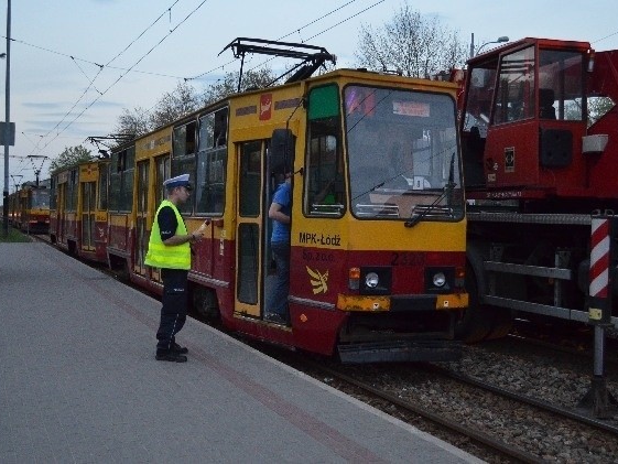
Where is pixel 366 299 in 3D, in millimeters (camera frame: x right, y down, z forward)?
(563, 660, 8280)

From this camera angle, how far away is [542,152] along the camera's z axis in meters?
9.81

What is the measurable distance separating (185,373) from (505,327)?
5.15 meters

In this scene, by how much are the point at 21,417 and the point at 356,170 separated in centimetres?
391

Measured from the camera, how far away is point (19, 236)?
44.6 m

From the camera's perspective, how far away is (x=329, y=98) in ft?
28.6

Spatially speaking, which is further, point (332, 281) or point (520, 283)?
point (520, 283)

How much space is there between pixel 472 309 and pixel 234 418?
17.6 feet

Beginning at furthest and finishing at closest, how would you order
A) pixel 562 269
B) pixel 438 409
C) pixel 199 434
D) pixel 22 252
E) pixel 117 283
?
pixel 22 252 > pixel 117 283 > pixel 562 269 > pixel 438 409 > pixel 199 434

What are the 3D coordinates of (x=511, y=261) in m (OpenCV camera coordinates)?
(2.62, 0.38, 10.84)

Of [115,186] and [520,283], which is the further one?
[115,186]

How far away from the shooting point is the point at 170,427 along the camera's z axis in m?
6.31

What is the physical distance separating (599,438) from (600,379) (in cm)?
68

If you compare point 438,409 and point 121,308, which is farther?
point 121,308

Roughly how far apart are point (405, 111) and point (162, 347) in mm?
3578

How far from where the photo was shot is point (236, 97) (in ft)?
34.3

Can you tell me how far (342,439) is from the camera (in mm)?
5969

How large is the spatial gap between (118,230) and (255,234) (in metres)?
9.29

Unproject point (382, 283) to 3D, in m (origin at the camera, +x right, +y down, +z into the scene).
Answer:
(0.74, 0.52, 8.42)

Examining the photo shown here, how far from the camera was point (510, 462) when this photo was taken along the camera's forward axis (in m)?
6.37

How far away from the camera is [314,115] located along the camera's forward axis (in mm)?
8891

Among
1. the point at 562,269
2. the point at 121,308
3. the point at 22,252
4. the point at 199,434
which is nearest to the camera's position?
the point at 199,434

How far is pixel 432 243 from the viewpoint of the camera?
8751 millimetres
